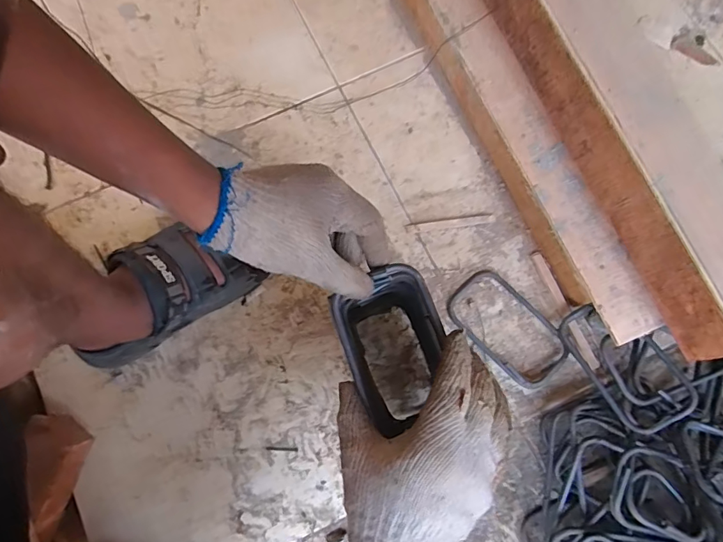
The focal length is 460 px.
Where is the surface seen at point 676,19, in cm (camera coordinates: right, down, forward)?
(45.0, -36.0, 65.9)

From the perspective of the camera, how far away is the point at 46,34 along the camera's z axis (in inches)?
10.16

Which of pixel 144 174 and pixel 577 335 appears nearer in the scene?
pixel 144 174

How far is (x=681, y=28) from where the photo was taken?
0.655m

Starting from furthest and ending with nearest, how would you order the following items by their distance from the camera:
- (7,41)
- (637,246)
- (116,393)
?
(116,393), (637,246), (7,41)

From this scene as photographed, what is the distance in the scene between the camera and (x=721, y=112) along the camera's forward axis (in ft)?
2.055

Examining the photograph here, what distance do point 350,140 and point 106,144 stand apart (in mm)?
390

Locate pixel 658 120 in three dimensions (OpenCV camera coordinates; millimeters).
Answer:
(321, -163, 498)

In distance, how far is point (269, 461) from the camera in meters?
0.539

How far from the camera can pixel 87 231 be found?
1.972 ft

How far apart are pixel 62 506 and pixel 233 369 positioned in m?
0.241

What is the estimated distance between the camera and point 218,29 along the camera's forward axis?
67.1cm

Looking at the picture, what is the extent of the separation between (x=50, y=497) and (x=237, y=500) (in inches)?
7.80

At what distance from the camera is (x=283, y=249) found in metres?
0.325

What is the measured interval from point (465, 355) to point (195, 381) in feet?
1.187

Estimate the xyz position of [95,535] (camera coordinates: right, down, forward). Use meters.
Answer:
(-0.301, 0.299, 0.522)

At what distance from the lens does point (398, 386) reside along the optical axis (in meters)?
0.552

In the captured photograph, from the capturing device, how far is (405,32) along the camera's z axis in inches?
25.99

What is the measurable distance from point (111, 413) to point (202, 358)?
12.3cm

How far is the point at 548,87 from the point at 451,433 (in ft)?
1.369

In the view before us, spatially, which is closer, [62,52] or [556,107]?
[62,52]

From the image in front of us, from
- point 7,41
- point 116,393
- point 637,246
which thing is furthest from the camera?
point 116,393

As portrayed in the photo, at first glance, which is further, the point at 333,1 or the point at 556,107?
the point at 333,1
